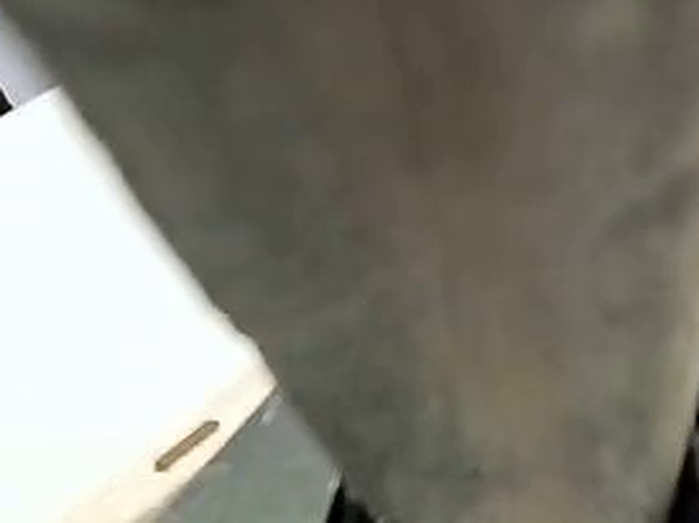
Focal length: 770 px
please estimate depth for point (386, 465)
(1) 0.8cm
(2) 1.6cm
(3) 6.1cm
(4) 3.1cm
3
Depth reading at point (434, 233)?
(1) 4.7cm
(2) 2.9cm
1
How much is the distance from point (503, 486) to point (434, 233)?
(1) 2.5cm
(2) 1.3cm
1
I'm wondering how far point (409, 1) is from point (52, 429).
(1) 44.7cm
(2) 96.6cm
1
Is point (286, 274) less than 3cm from the camera?
(1) Yes
(2) No
2
Between point (409, 1) and point (52, 429), how much farther out is the latter?
(1) 21.0cm
(2) 10.8cm
(3) 40.8cm
3
How far into the scene is point (235, 190), counting from the camera?
(1) 0.5cm
(2) 1.0cm
(3) 2.2cm
(4) 4.7cm
4
How far apart, point to point, are point (235, 190) and point (386, 465)?
(1) 10.2cm
(2) 1.3cm
(3) 5.1cm
(4) 2.6cm
4
